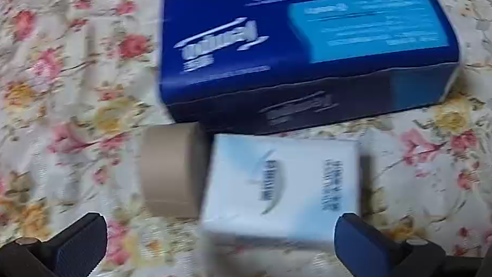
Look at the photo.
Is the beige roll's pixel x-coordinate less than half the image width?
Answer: yes
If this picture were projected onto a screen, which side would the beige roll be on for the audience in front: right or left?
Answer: left
